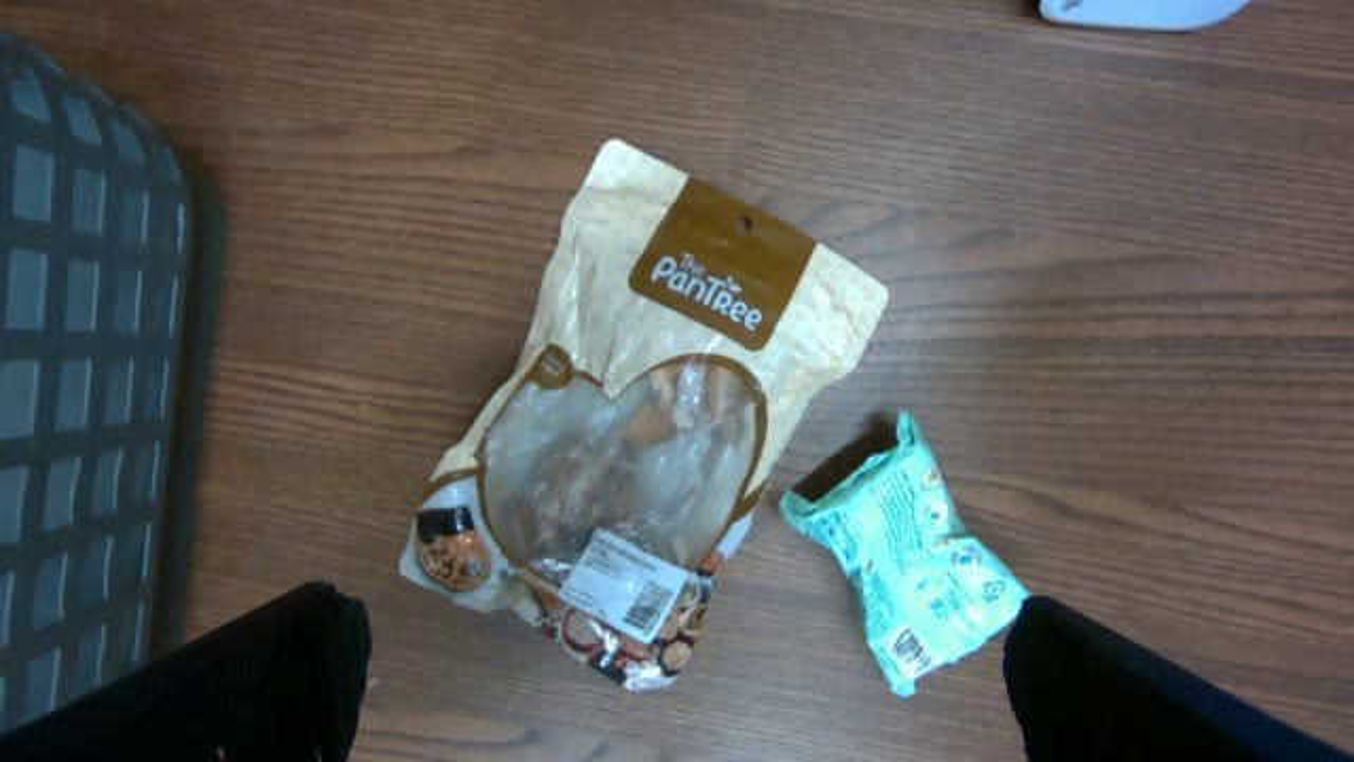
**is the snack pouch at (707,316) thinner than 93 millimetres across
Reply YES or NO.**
NO

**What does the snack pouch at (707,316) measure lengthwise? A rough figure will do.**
approx. 218 millimetres

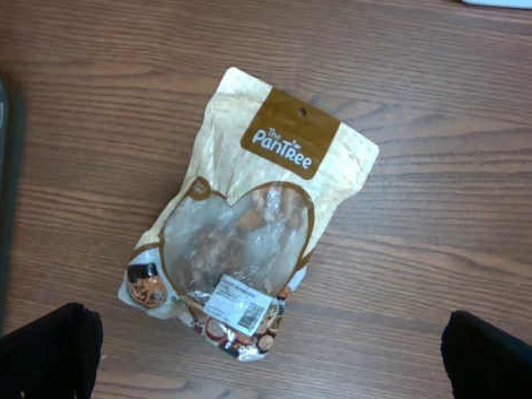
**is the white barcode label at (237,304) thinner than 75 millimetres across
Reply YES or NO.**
YES

